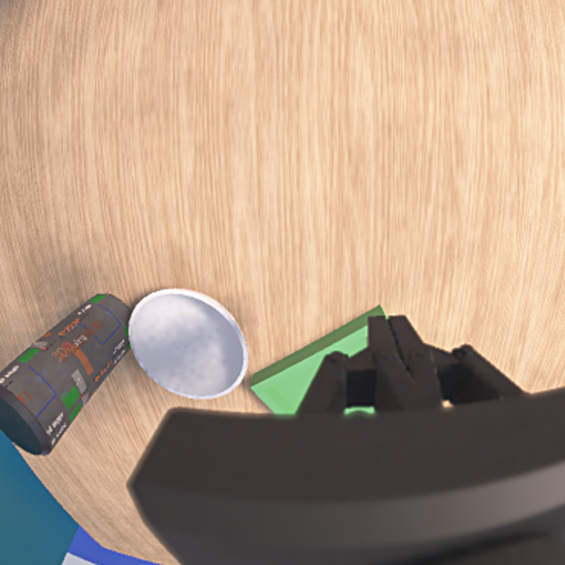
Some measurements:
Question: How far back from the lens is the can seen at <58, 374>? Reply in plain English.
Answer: The can seen at <58, 374> has a depth from the camera of 15.6cm.

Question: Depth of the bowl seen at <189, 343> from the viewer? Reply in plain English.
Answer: The z-distance from the camera to the bowl seen at <189, 343> is 24.9cm.

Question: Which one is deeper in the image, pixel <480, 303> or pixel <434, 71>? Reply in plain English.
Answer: Comparing pixel <480, 303> and pixel <434, 71>, the more distant object is pixel <480, 303>.

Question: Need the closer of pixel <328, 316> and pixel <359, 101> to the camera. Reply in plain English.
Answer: Comparing pixel <328, 316> with pixel <359, 101>, the nearer to the camera is pixel <359, 101>.

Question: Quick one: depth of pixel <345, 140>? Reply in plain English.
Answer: The camera is separated from pixel <345, 140> by 18.9cm.

